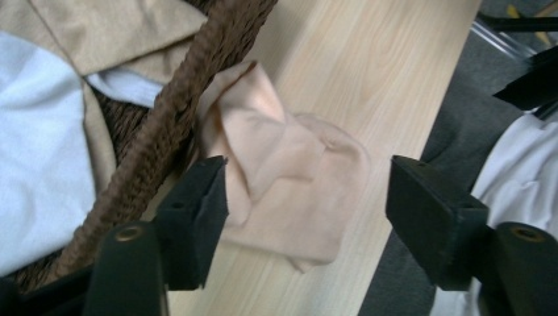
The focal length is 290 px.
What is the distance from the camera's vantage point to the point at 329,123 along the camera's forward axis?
23.4 cm

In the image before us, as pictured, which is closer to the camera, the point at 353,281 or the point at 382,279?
the point at 353,281

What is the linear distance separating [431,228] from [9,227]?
0.659 feet

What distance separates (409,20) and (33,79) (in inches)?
11.68

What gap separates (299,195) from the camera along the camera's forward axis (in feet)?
0.725

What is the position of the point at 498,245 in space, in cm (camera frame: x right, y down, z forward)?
(4.8, 1.9, 6.3)

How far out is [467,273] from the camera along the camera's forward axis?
0.072 metres

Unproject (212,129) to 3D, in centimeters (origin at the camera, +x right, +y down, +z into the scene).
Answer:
(-3.9, -1.7, 16.6)

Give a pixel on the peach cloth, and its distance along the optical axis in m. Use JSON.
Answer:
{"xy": [283, 178], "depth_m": 0.218}

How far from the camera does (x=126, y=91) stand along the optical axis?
0.183 m

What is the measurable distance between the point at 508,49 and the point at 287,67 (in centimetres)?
134.5

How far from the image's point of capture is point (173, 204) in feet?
0.233

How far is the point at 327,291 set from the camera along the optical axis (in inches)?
8.66

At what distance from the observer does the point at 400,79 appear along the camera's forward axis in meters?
0.258

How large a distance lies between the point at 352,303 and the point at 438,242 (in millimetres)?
178

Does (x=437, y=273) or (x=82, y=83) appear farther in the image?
(x=82, y=83)

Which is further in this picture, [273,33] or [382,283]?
[382,283]

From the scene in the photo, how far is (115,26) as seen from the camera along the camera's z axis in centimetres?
17.3
